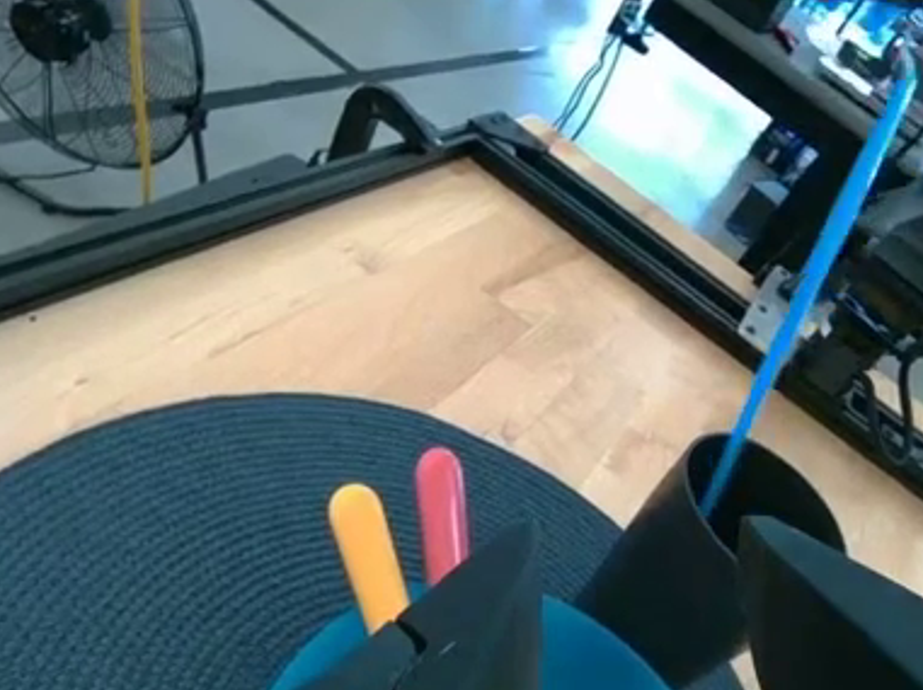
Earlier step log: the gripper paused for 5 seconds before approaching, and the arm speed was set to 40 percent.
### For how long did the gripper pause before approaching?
5 seconds

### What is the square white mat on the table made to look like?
The mat is not square and white; it is rounded and dark, with a pattern of concentric ridges.

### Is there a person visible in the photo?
No, none is visible.

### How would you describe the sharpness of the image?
Somewhat soft and blurry

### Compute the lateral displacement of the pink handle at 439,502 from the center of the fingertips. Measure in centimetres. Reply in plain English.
To line the gripper up with the pink handle at 439,502, it needs to move 5 cm to the left.

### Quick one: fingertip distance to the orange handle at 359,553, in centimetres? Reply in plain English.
The gap between the jaw tips and the orange handle at 359,553 is about 16 cm.

